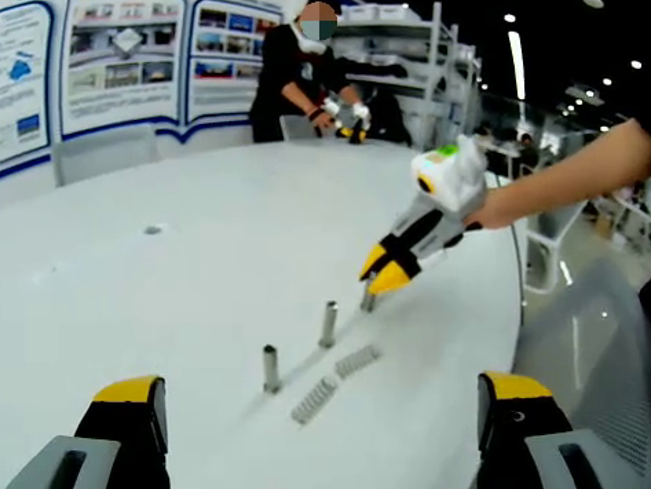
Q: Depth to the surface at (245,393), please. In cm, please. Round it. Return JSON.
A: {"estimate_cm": 24}
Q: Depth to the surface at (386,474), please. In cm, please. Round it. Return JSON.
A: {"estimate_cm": 18}
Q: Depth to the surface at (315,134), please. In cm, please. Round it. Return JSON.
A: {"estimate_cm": 164}
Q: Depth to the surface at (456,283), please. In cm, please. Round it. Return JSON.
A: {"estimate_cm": 44}
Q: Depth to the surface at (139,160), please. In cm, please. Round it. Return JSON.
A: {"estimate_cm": 89}
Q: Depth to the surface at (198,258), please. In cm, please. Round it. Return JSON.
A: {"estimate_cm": 43}
